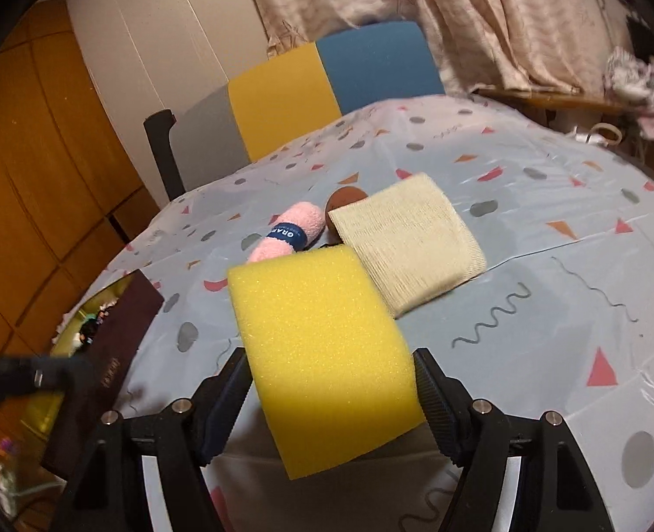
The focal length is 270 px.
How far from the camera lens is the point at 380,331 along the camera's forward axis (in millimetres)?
114

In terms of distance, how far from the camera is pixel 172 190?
1169 mm

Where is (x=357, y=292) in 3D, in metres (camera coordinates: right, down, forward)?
(0.014, 0.013, 0.126)

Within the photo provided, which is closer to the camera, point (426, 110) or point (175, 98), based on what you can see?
point (426, 110)

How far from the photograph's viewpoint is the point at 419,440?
0.345ft

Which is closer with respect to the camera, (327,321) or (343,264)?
(327,321)

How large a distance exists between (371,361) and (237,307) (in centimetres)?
6.3

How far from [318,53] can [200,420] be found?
1.05m

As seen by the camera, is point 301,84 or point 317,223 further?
point 301,84

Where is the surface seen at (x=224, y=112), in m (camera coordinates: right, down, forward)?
(-0.405, -0.617, 0.886)

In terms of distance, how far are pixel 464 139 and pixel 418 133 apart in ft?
0.28

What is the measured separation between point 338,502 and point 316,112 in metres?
0.99

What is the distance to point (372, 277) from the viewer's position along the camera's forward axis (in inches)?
7.11

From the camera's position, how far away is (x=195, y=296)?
0.865ft

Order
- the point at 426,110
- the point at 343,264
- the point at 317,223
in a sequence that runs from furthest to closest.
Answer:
the point at 426,110 → the point at 317,223 → the point at 343,264

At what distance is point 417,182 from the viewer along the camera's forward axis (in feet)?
0.73

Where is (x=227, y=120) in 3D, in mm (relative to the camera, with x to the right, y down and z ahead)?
(-391, -580, 898)

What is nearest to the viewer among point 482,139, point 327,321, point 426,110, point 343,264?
point 327,321

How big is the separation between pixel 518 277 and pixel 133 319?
1.246 feet

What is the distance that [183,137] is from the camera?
97.3 centimetres

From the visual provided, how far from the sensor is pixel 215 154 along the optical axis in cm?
97.5

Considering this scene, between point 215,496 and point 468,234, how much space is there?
9.52 inches

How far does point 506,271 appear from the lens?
0.16 metres
